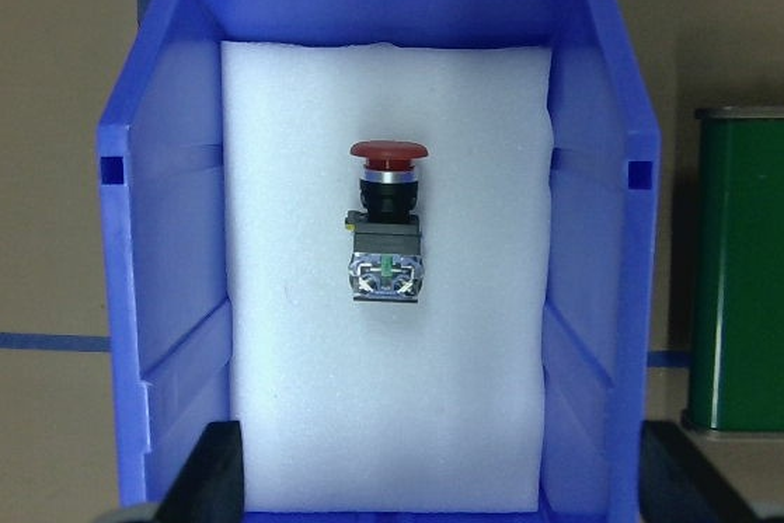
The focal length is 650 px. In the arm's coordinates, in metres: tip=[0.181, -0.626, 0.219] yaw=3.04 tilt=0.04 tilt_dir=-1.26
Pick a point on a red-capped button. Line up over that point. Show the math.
Red-capped button: pixel (384, 156)
Going straight down, the gripper lands at: (428, 281)
Gap right in the picture ~ -0.020 m
Gap up in the picture ~ 0.067 m
Picture right, in the arm's axes = (cos(yaw), sin(yaw)) = (cos(3.04), sin(3.04)) = (-0.995, 0.101)
Picture up, in the arm's axes = (-sin(yaw), cos(yaw)) = (-0.101, -0.995)
Move = gap right * picture right + gap up * picture up = -0.020 * (-0.995, 0.101) + 0.067 * (-0.101, -0.995) = (0.013, -0.069) m
Goal = tip + move = (0.181, -0.626) + (0.013, -0.069) = (0.194, -0.695) m
Distance to move = sqrt(0.013**2 + (-0.069)**2) = 0.070 m
Lined up already (within 0.02 m)? 0.070 >= 0.02, so no
